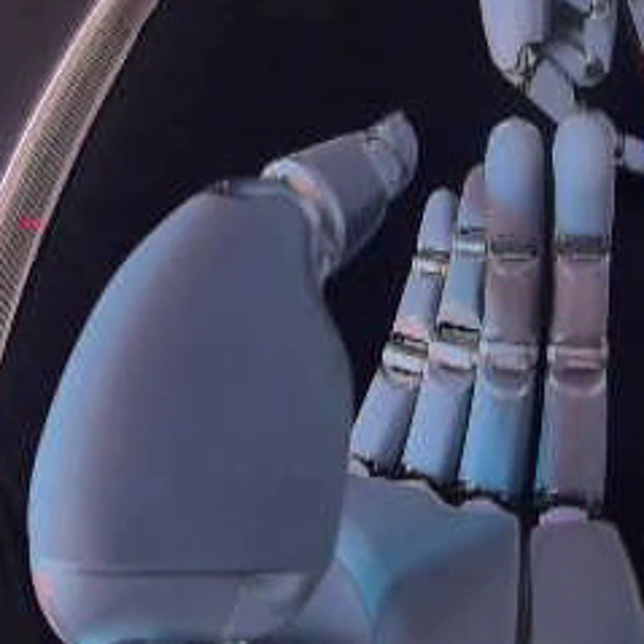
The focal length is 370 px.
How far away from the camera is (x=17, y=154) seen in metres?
1.023

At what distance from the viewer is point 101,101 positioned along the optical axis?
50.51 inches

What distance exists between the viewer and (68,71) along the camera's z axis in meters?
1.148

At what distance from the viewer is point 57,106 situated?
3.707ft

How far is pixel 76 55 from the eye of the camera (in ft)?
3.818
